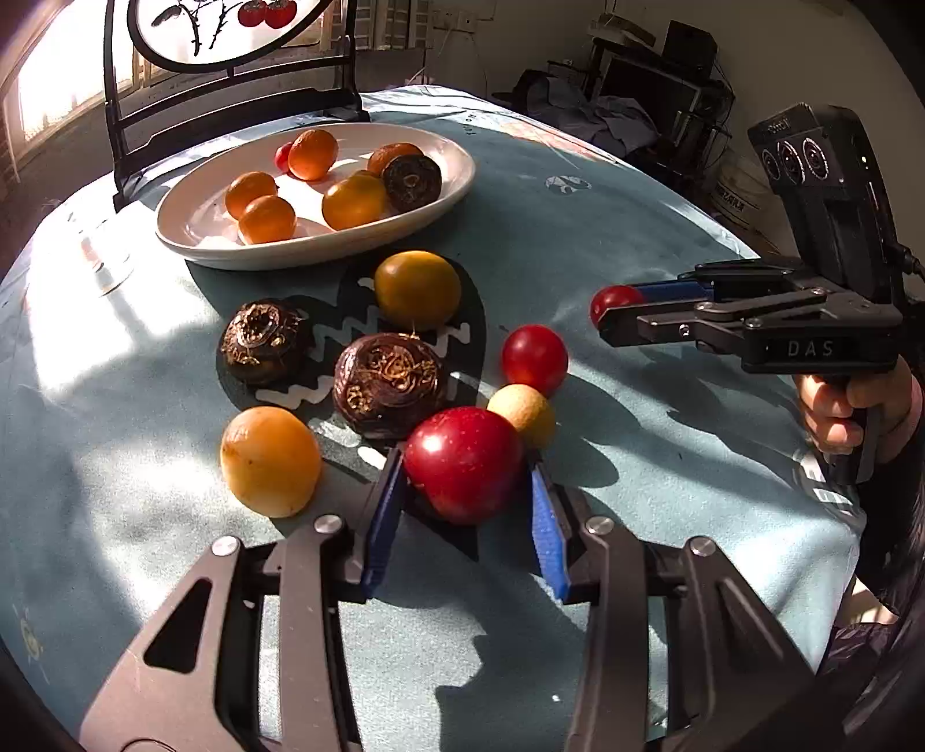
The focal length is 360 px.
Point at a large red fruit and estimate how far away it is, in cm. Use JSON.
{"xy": [462, 463], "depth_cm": 10.2}
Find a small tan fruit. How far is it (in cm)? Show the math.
Position in the image: (524, 413)
Edge pixels: (500, 388), (552, 437)
Size in pixels = sqrt((552 - 500)^2 + (437 - 388)^2) = 71 px
Physical size ≈ 2.8 cm
Distance = focal length * physical size / size in pixels = 360 * 2.8 / 71 = 14.2 cm
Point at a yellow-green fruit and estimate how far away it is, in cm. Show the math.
Position in the image: (417, 287)
Edge pixels: (374, 291), (461, 291)
Size in pixels = 461 - 374 = 87 px
Physical size ≈ 4.1 cm
Distance = focal length * physical size / size in pixels = 360 * 4.1 / 87 = 17.0 cm
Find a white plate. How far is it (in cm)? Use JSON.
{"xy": [191, 232], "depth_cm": 19.1}
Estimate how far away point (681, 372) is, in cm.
18.1
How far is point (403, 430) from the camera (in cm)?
13.0
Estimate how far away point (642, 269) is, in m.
0.24
